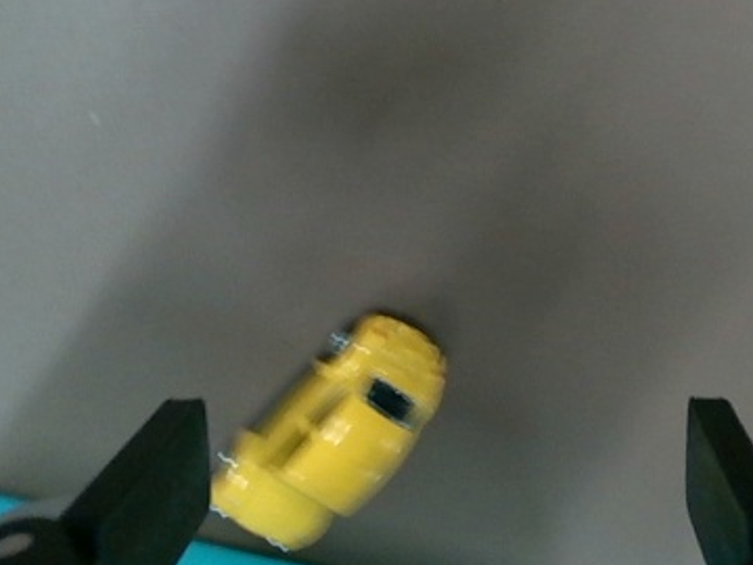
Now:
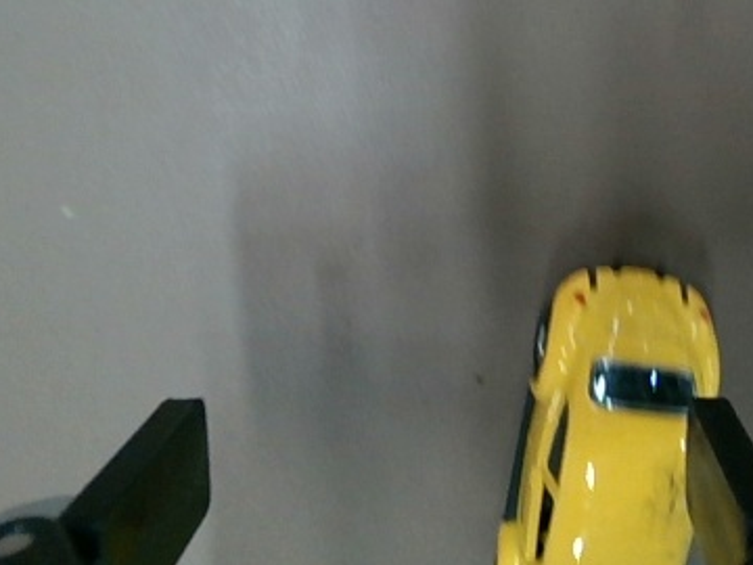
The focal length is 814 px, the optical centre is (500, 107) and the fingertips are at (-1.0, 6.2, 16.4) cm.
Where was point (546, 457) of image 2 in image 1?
[309, 411]
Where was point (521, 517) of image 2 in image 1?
[266, 435]
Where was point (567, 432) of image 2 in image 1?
[338, 408]
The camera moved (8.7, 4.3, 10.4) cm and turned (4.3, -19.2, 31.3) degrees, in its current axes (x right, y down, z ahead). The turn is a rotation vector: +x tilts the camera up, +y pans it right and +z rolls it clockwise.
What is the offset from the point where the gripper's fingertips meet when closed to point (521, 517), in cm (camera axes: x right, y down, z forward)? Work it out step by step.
In image 1: (266, 435)
Lens distortion: small
With the camera's turn undone = (266, 435) rotated by (-4.3, 19.2, -31.3) degrees = (755, 509)
Shift in x = 755 - 521 = 234 px
Pixels from centre = 755 - 500 = 255 px
Depth = (focal length × move right - pixels from centre × move ahead) / shift = (814 × 8.7 - 255 × 10.4) / 234 = (7081.8 - 2652) / 234 = 4429.8 / 234 = 18.9 cm
Right of the camera = (x - centre x) × depth / focal length = (521 - 500) × 18.9 / 814 = 0.5 cm
Down from the camera = (y - centre y) × depth / focal length = (517 - 107) × 18.9 / 814 = 9.5 cm
Offset = (right, down, depth) - fingertips = (0.5, 9.5, 18.9) - (-1.0, 6.2, 16.4) = (1.5, 3.3, 2.5) cm
If I closed now, would that point be between the fingertips? no
